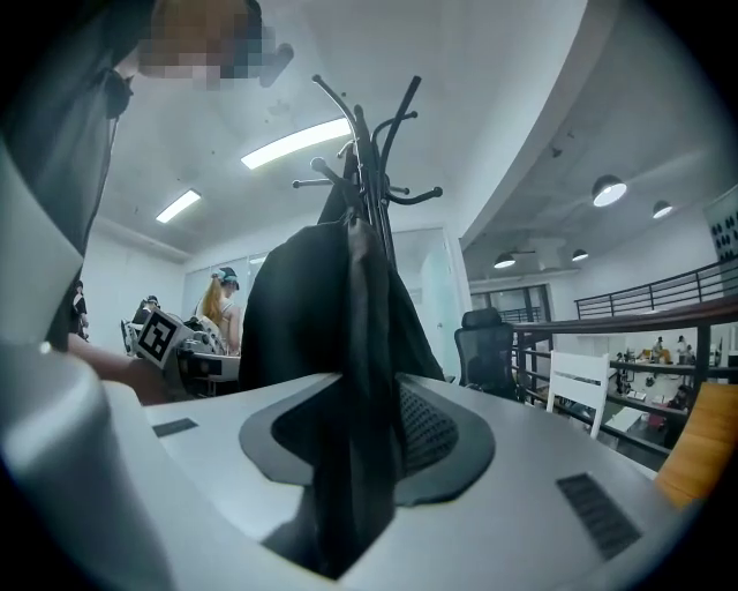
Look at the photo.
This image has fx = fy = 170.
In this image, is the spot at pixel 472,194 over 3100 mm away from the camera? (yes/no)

no

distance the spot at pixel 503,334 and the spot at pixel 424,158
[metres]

Roughly 2.24 m in a straight line.

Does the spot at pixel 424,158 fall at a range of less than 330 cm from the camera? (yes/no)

yes

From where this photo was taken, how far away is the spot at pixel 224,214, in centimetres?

Looks like 238 cm.

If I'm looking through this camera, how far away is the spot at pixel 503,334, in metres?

1.19 m from the camera.

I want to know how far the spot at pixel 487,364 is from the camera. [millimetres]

The depth is 1249 mm.

